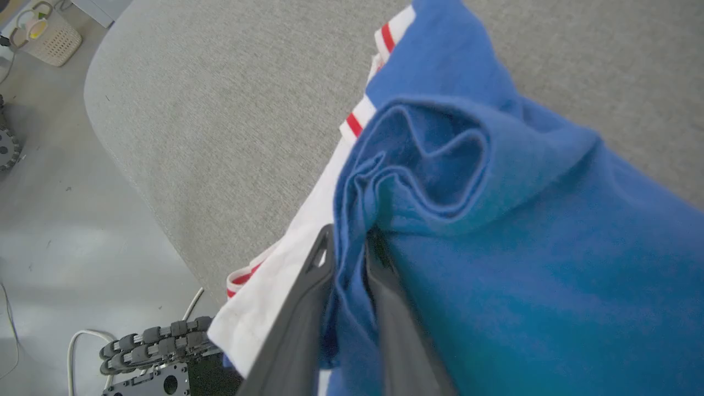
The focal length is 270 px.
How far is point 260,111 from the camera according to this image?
0.176 meters

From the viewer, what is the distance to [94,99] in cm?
29.3

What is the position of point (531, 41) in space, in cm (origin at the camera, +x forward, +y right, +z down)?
(13.1, 9.0, -7.7)

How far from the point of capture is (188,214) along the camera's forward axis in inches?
7.48

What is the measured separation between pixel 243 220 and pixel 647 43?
22.7 centimetres

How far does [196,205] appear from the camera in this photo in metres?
0.188

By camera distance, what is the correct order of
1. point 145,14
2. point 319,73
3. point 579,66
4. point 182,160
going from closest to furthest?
1. point 579,66
2. point 319,73
3. point 182,160
4. point 145,14

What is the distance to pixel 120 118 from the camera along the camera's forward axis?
0.822 ft

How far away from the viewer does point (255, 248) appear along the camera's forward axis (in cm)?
16.2

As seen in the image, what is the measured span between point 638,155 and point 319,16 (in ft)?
0.619

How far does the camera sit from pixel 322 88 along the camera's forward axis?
0.162 metres

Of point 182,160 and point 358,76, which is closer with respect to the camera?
point 358,76

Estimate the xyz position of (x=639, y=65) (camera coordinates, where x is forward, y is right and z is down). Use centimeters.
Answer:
(11.4, 13.0, -5.9)

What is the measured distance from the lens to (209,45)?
212 mm

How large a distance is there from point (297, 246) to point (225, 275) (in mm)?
66

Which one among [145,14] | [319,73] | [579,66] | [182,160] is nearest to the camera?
[579,66]

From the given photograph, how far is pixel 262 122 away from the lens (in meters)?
0.174

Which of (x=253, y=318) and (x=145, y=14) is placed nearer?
(x=253, y=318)

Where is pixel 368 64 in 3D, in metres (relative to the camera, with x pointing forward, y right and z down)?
(0.156, 0.011, -0.076)

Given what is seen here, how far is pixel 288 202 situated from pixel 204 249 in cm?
7.3

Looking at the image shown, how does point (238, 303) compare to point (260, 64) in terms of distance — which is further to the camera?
point (260, 64)

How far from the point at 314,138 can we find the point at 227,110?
77 mm

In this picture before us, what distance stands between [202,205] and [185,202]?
0.018 m
